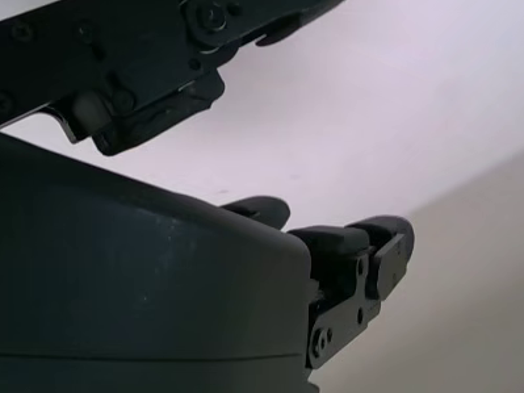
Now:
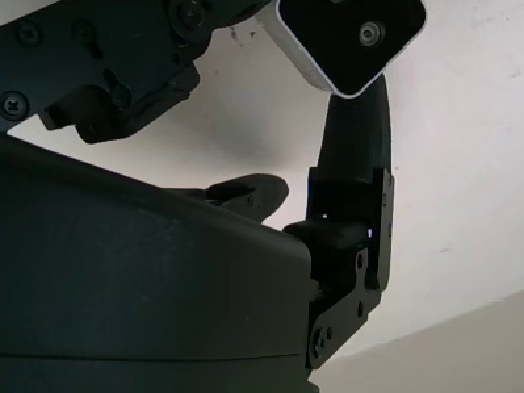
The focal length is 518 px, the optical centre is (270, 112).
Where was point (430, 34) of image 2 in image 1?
out of view
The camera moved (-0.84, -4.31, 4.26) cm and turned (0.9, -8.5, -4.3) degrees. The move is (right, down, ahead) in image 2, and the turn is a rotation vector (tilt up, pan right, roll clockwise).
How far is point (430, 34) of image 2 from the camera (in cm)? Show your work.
Match in image 1: out of view, so can't triangulate
Depth by eye ≈ 22.0 cm
